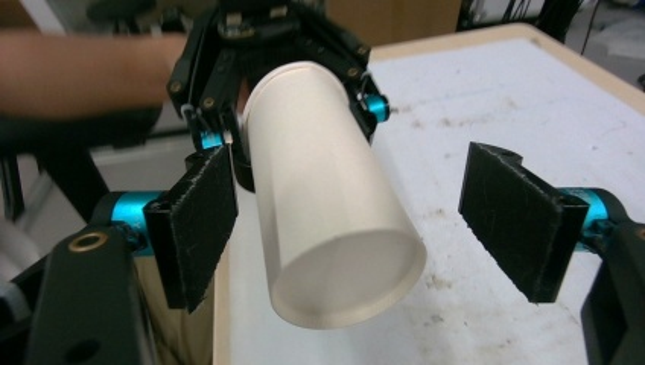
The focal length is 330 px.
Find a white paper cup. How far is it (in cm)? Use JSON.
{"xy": [346, 248], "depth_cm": 8.9}
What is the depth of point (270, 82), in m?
0.156
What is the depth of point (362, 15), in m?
1.747
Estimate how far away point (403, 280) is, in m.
0.101
